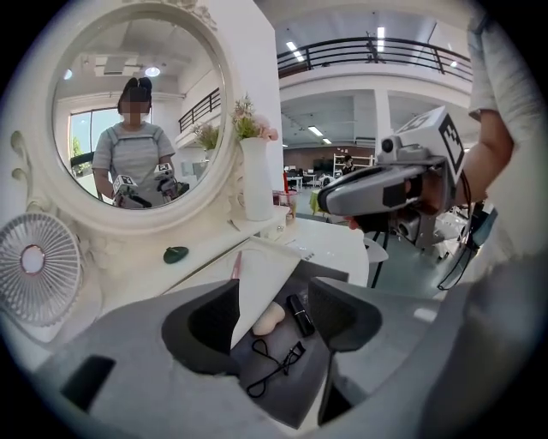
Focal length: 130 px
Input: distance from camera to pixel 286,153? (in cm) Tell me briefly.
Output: From the viewpoint of this photo, pixel 286,153 is 512.3 cm away.
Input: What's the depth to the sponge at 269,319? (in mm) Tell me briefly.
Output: Looking through the camera, the sponge at 269,319 is about 166 mm away.
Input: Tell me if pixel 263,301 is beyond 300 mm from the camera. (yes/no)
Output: no
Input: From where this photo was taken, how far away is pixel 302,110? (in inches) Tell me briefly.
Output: From where the picture was taken, pixel 302,110 is about 116.1 in away.
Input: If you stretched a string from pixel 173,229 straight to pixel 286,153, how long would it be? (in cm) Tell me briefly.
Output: The actual distance between pixel 173,229 and pixel 286,153 is close to 558.8 cm.
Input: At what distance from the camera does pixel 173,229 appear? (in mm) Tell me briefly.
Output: The depth of pixel 173,229 is 265 mm.
